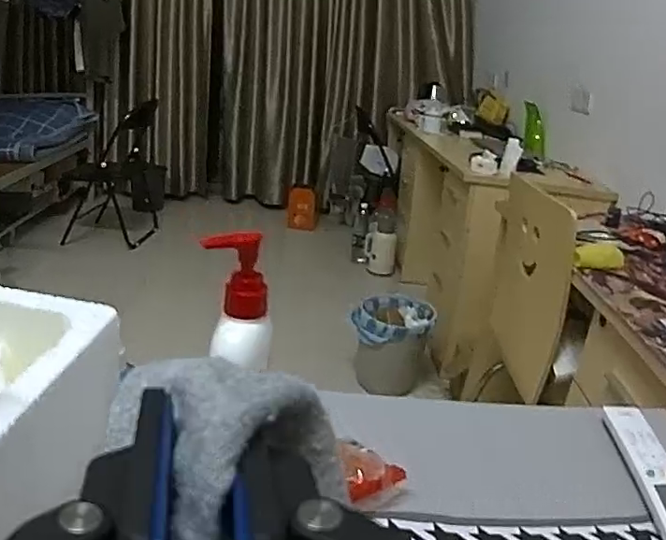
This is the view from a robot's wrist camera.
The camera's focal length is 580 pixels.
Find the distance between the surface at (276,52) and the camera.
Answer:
350.2 centimeters
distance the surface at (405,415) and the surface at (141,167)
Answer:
297.5 centimeters
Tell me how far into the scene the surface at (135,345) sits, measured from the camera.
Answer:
197.5 centimeters
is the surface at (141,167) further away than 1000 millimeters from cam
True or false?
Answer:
true
